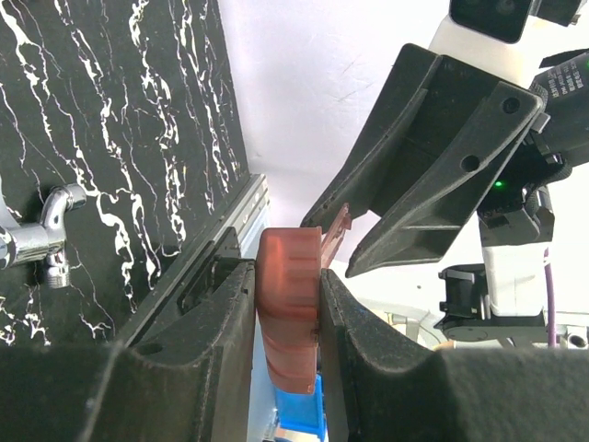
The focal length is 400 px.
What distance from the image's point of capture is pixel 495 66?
206 millimetres

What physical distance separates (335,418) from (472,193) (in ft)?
0.543

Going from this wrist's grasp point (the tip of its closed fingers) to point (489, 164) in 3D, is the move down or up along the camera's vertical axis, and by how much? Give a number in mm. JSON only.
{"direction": "up", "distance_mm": 48}

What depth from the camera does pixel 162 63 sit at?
0.474 meters

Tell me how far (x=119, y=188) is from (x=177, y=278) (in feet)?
0.518

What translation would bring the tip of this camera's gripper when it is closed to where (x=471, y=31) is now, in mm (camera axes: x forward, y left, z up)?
(63, -98, 120)

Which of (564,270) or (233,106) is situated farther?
(564,270)

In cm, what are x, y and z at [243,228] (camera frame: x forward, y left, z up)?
(73.4, 9.4, -1.4)

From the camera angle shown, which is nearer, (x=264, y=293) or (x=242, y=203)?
(x=264, y=293)

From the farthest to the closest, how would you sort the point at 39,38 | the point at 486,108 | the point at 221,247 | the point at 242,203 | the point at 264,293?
the point at 242,203 > the point at 221,247 > the point at 39,38 > the point at 486,108 > the point at 264,293

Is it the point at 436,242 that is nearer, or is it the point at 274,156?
the point at 436,242

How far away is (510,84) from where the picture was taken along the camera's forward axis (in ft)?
0.639

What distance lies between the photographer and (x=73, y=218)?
344mm

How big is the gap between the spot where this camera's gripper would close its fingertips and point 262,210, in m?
0.691

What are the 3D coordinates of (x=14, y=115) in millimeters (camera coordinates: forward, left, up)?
(288, 205, 77)

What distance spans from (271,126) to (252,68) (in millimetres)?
111

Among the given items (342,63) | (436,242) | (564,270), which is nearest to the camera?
(436,242)

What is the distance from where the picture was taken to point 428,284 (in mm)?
535

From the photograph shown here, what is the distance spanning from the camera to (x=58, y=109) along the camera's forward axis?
327mm

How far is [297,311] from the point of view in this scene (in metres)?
0.129

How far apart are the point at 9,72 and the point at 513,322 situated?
562 mm

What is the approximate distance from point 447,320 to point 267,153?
1.520 ft

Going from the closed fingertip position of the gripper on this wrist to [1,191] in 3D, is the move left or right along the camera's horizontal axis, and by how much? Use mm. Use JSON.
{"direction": "left", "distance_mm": 199}

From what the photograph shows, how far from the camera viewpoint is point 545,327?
463 mm

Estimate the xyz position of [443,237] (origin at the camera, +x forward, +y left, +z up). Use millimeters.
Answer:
(230, -86, -9)

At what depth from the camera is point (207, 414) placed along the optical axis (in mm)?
60

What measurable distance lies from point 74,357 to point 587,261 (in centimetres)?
94.7
